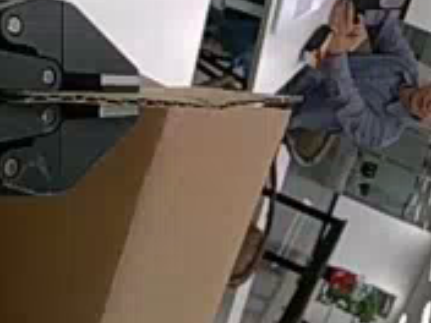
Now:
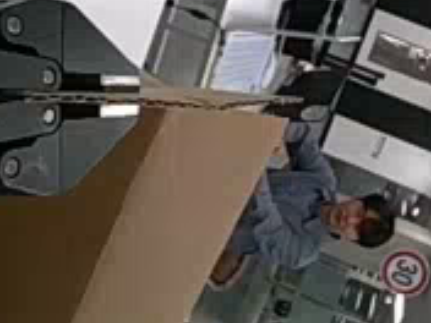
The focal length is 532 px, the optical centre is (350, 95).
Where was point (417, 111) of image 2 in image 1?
out of view
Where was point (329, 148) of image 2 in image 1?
[411, 18]
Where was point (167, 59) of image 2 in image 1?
out of view
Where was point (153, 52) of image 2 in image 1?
out of view
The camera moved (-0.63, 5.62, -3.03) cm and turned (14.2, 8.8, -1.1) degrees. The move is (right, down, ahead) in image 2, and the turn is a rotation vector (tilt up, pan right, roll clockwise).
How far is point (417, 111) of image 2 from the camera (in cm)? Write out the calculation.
In image 1: out of view, so can't triangulate
Depth ≈ 1067.4 cm
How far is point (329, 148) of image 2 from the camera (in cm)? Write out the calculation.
In image 1: (411, 18)
Lens distortion: small
Without the rotation = (411, 18) rotated by (-14.2, -8.8, 1.1) degrees = (329, 151)
Disparity in y = 151 - 148 = 3 px, too small to triangulate
Depth ≈ 1102.4 cm
